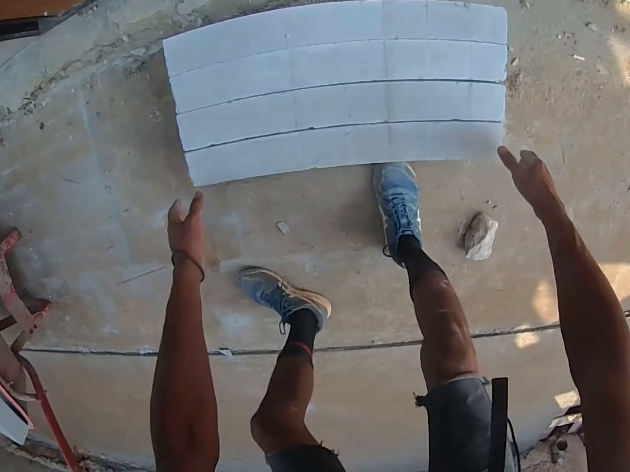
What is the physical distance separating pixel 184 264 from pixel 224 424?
183.1 cm

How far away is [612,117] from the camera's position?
0.67 metres

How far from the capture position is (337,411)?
1.39 m

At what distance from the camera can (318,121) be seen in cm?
58.8

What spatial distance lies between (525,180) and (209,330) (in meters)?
1.03

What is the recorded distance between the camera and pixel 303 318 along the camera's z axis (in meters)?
0.91

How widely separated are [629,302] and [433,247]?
3.043ft

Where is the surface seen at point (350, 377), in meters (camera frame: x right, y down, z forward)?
(0.129, 0.540, 1.256)

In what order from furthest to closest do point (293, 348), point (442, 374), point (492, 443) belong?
point (293, 348) → point (442, 374) → point (492, 443)

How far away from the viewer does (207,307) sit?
3.514 ft

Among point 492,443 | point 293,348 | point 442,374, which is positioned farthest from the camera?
point 293,348

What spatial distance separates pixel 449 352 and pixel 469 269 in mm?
577

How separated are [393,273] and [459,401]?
57.4 cm

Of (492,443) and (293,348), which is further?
(293,348)

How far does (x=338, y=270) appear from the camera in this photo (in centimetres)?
99.2

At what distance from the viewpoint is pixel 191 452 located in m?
0.28

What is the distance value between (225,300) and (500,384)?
86.3 cm

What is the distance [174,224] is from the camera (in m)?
0.49

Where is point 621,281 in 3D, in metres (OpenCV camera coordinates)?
(1.118, 0.128, 0.910)

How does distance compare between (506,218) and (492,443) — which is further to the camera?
(506,218)

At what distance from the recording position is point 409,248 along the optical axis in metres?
0.77

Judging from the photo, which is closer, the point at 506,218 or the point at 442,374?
the point at 442,374

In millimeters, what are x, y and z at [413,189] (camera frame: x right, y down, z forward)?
(230, -113, 806)
